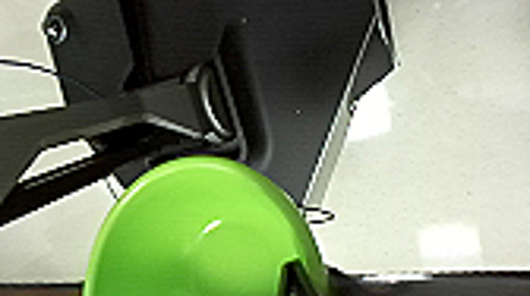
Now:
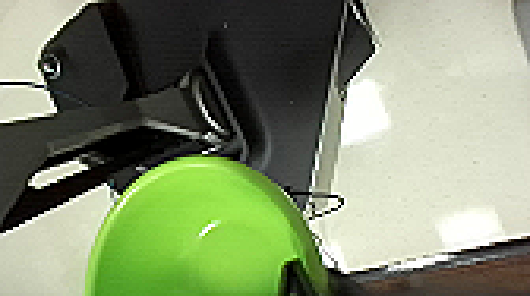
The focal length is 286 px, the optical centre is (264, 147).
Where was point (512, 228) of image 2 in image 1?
[492, 260]
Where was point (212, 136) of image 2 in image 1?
[214, 137]
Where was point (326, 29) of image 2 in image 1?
[347, 43]
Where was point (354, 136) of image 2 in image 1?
[355, 146]
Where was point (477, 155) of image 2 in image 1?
[473, 186]
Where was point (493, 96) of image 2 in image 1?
[501, 130]
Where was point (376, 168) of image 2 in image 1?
[371, 181]
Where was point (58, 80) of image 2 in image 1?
[62, 45]
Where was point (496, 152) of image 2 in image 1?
[492, 186]
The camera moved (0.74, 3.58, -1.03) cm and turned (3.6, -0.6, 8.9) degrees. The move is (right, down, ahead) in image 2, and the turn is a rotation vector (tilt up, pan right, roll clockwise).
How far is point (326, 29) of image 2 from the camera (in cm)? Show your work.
Same point in image 1: (347, 43)
Lens distortion: small
Without the rotation = (347, 43) rotated by (-3.6, 0.6, -8.9) degrees = (333, 51)
Shift in y = 51 - 29 = 22 px
Pixels from centre = 51 - 147 = -96 px
Depth = (focal length · move down - pixels from centre · move ahead) / shift = (286 · 3.58 - (-96) · (-1.03)) / 22 = (1023.88 - 98.88) / 22 = 925 / 22 = 42.0 cm
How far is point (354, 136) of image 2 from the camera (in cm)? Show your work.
Same point in image 1: (355, 146)
Lens distortion: small
Without the rotation = (355, 146) rotated by (-3.6, 0.6, -8.9) degrees = (358, 150)
Shift in y = 150 - 136 = 14 px
Pixels from centre = 150 - 147 = 3 px
Depth = (focal length · move down - pixels from centre · move ahead) / shift = (286 · 3.58 - 3 · (-1.03)) / 14 = (1023.88 - (-3.09)) / 14 = 1026.97 / 14 = 73.4 cm
